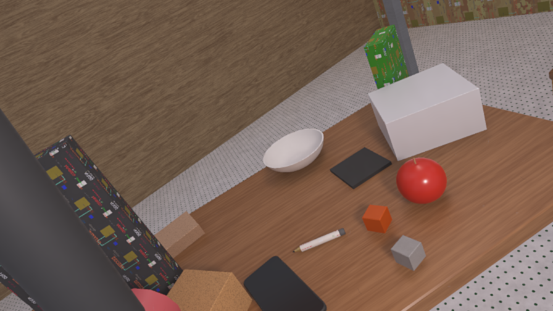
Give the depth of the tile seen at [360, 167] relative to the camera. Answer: About 67.5 cm from the camera.
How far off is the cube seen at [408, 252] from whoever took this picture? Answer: 44.6 cm from the camera.
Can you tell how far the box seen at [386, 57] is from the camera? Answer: 71.7 cm or so.
